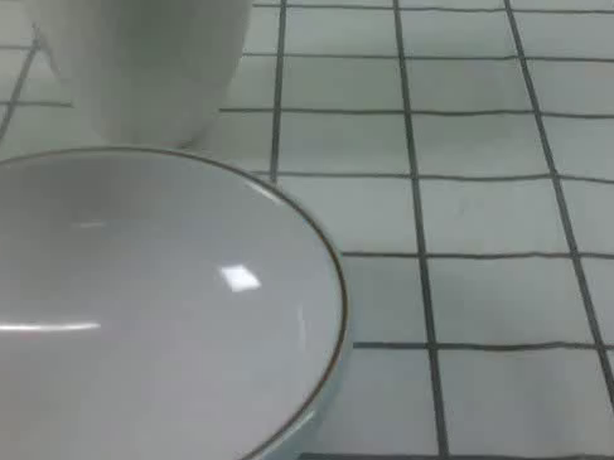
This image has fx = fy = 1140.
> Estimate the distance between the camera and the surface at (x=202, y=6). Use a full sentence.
Along the camera's viewing axis, the surface at (x=202, y=6) is 35.3 centimetres out.
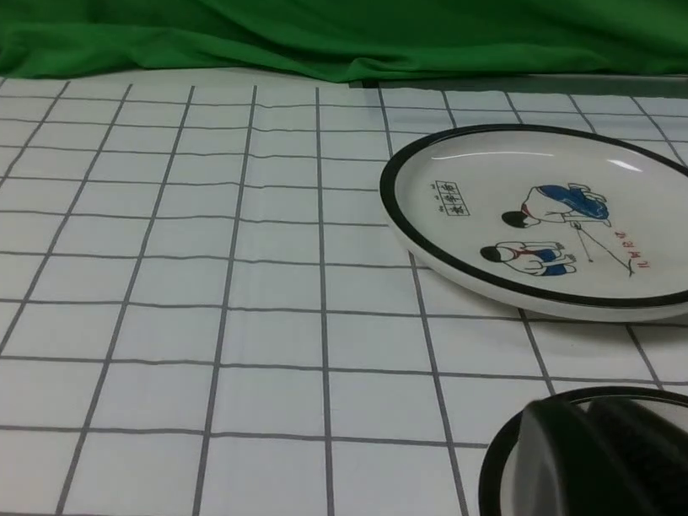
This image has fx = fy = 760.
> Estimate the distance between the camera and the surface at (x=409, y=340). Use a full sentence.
Along the camera's viewing axis, the surface at (x=409, y=340) is 35.5 centimetres out.
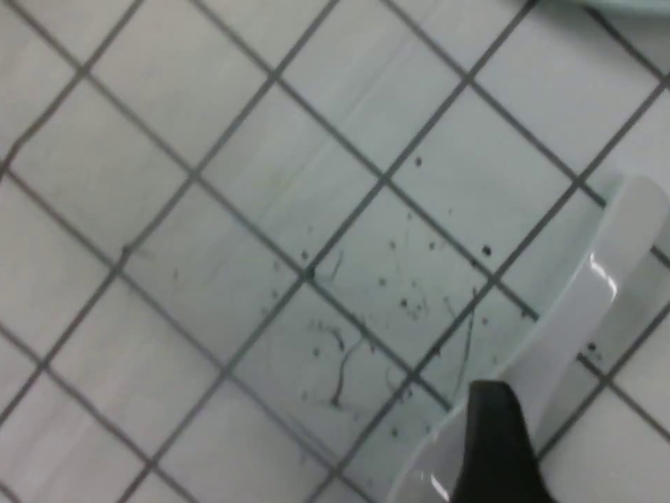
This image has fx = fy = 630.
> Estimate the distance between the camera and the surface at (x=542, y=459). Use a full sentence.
Along the camera's viewing axis, the surface at (x=542, y=459) is 20.3 centimetres out.
